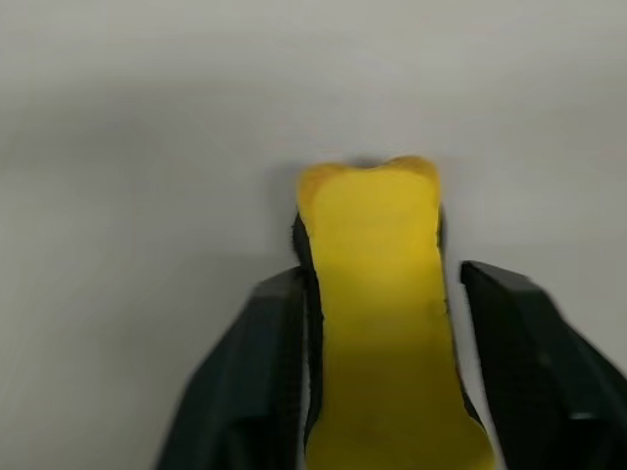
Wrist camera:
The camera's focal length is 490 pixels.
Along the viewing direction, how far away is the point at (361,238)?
About 10.3 cm.
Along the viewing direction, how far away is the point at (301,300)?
About 9.3 cm.
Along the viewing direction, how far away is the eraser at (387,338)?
About 9.7 cm.
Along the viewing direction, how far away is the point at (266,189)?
About 13.1 cm.
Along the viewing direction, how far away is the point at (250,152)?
About 13.4 cm.
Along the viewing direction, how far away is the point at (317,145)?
About 13.5 cm.
